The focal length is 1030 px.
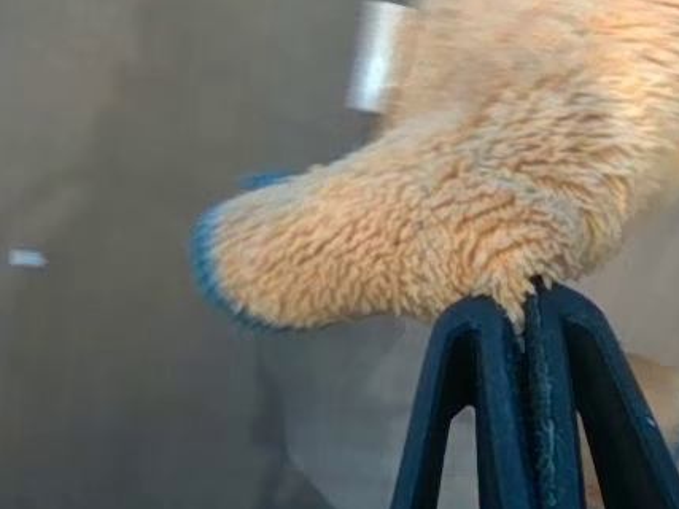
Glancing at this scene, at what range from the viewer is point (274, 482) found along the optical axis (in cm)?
54.5

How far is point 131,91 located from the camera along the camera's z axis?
18.91 inches

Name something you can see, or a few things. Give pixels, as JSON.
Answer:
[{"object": "cloth", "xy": [528, 148]}]

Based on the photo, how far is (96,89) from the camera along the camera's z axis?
1.584 feet

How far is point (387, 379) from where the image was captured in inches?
20.24

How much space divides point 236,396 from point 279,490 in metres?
0.059

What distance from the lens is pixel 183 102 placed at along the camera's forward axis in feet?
1.570

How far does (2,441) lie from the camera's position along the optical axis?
1.827 feet

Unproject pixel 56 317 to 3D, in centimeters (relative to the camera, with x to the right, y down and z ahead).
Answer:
(-14.0, 3.3, 52.6)

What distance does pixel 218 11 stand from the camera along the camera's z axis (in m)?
0.463

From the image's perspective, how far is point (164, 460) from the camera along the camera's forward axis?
548 millimetres

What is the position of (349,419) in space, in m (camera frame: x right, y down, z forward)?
(0.006, 0.086, 0.526)
